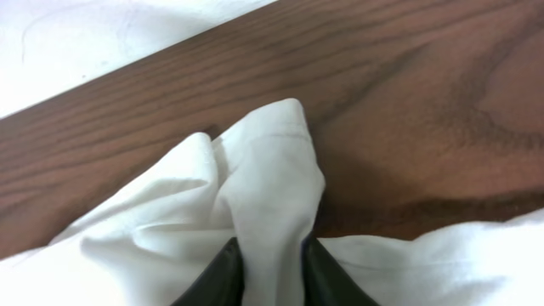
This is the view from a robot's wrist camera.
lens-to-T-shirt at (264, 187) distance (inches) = 4.2
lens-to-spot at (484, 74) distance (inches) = 4.6
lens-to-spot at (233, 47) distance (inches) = 6.1
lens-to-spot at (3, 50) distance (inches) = 5.7
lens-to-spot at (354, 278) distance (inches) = 3.8
